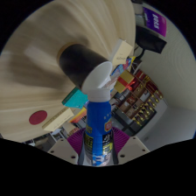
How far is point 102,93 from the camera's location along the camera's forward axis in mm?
108

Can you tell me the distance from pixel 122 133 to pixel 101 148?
0.142 ft

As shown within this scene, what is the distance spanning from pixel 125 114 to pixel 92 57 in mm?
3230

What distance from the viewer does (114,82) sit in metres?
0.62

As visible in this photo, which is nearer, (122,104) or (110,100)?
(110,100)

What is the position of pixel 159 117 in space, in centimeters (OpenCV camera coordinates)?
(293.6, 96.5, 265.7)

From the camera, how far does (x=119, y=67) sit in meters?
0.50

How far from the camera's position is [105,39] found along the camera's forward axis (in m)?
0.20

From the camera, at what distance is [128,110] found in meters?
3.03

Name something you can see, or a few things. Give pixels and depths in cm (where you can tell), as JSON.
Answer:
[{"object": "blue bottle", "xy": [96, 122], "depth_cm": 10.6}, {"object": "black box", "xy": [150, 40]}, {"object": "pale wooden table", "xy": [39, 74], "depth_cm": 13.0}, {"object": "black cup", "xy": [79, 59], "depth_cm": 12.1}]

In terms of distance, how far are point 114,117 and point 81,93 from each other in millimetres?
3306

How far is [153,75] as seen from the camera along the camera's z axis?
2.20 m

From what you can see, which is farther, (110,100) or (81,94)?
(110,100)

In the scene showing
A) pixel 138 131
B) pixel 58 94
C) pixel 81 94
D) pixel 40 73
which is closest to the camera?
pixel 40 73

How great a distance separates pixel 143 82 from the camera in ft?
8.99

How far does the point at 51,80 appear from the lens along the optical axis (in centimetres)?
17.6

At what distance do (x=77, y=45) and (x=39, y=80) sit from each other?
0.405 feet

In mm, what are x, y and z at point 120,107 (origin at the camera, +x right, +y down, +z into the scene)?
(915, 403, 3106)
